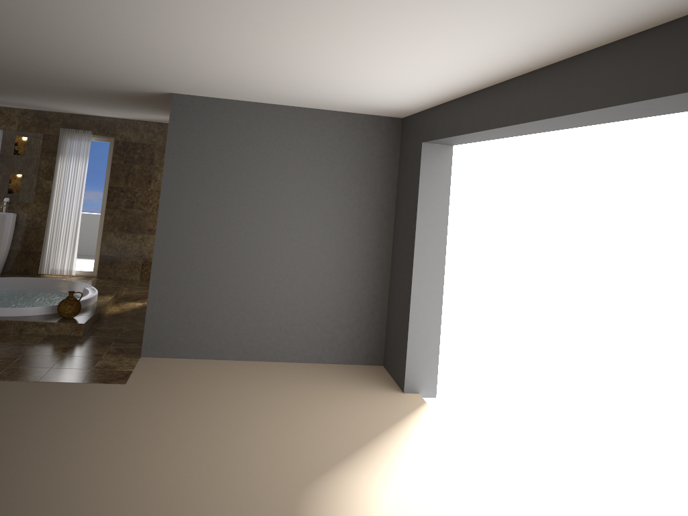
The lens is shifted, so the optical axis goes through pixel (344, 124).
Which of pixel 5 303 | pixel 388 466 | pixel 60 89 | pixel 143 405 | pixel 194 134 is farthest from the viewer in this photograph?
pixel 5 303

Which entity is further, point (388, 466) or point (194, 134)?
point (194, 134)

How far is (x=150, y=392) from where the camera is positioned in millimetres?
4586

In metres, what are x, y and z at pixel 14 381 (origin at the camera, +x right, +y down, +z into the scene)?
(-2.59, 2.02, 4.56)

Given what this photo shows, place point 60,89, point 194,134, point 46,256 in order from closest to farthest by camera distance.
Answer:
point 194,134 < point 60,89 < point 46,256

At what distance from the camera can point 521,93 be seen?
11.4ft

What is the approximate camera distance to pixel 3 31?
356 centimetres

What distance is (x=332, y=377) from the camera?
5322mm

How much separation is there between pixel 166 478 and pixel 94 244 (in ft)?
29.4

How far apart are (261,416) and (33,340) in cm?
274

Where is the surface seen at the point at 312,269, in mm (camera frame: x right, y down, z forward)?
(-317, 1441, 5759)

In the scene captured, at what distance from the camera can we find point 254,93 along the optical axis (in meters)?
5.24

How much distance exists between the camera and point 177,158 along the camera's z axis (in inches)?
221

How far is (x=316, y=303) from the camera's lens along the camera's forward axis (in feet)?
18.8

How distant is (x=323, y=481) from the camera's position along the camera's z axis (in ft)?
11.3

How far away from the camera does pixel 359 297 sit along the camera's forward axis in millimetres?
5814

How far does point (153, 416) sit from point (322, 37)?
3.04 meters

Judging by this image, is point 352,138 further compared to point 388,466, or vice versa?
point 352,138

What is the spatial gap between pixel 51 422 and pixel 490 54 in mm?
3716

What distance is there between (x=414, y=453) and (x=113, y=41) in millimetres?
3334

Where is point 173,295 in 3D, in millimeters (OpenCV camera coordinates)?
(-1616, 1621, 5509)

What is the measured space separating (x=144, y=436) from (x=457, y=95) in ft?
10.5

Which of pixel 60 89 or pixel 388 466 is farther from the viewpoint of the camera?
pixel 60 89
